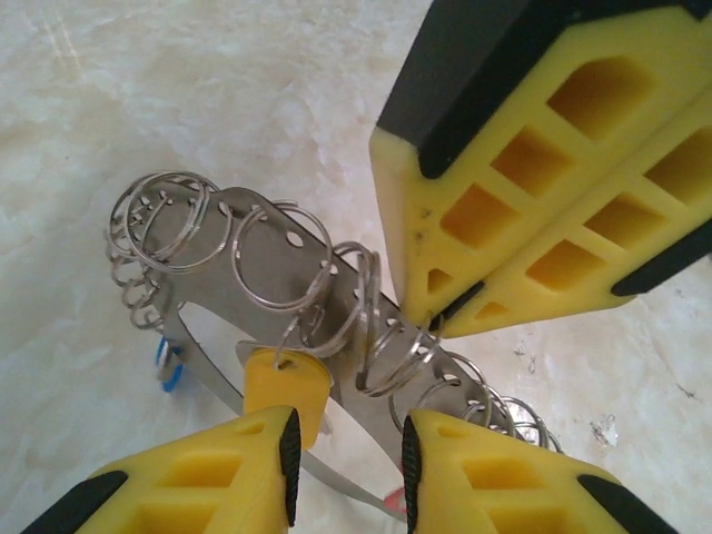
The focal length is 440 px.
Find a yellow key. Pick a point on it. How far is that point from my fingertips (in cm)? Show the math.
Where the fingertips would meet: pixel (352, 430), depth ~ 9.4 cm
Yellow key: pixel (287, 384), depth ~ 11.3 cm
Ahead = object depth - fingertip depth = 11.3 - 9.4 = 1.9 cm
Right of the fingertips ~ -1.7 cm
Down from the fingertips ~ -0.5 cm
Total distance = sqrt(ahead**2 + right**2 + down**2) = sqrt(1.9**2 + (-1.7)**2 + (-0.5)**2) = 2.6 cm
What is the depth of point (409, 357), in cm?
9.9
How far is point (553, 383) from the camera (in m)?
0.233
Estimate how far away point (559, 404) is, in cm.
22.7
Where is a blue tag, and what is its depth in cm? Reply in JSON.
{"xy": [168, 365], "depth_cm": 21.1}
